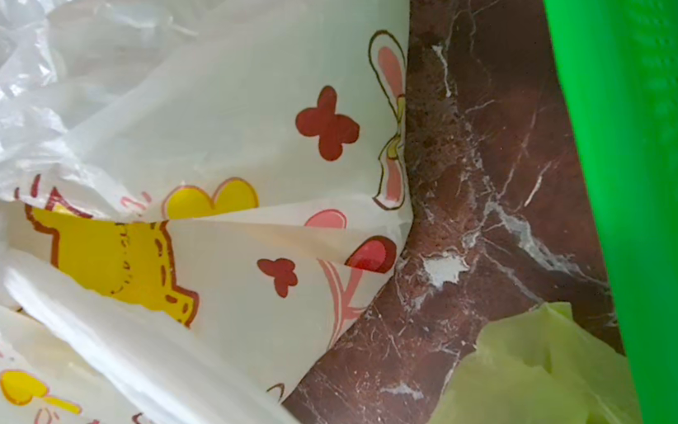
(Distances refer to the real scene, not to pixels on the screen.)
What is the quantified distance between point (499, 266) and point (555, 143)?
55 millimetres

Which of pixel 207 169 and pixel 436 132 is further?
pixel 436 132

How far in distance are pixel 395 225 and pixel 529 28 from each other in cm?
10.6

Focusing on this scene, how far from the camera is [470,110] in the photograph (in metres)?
0.261

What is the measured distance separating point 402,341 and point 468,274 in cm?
4.5

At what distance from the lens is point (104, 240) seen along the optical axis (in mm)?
156

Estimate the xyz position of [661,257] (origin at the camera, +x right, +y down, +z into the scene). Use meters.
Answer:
(0.077, 0.010, 0.129)

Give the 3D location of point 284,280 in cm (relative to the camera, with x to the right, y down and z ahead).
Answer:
(-1.9, 2.3, 20.3)

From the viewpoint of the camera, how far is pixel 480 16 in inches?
10.38

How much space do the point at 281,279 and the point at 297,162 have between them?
1.60 inches

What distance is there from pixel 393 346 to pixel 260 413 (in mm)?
180

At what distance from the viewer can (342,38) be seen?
19.0cm

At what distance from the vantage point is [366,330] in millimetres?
277

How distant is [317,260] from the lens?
212 mm

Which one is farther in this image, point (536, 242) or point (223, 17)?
point (536, 242)

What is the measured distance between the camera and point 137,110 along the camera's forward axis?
148 mm

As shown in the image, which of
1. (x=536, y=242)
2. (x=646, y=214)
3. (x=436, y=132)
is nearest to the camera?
(x=646, y=214)

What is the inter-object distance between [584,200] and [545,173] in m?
0.020

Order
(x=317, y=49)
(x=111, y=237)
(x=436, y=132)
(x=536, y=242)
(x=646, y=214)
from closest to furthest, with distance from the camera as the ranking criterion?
(x=646, y=214) → (x=111, y=237) → (x=317, y=49) → (x=536, y=242) → (x=436, y=132)

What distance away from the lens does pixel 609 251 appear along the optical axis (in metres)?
0.134

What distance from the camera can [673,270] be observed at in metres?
0.128

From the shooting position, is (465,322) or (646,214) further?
(465,322)

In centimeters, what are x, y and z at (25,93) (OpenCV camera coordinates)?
(-8.3, -2.9, 15.1)
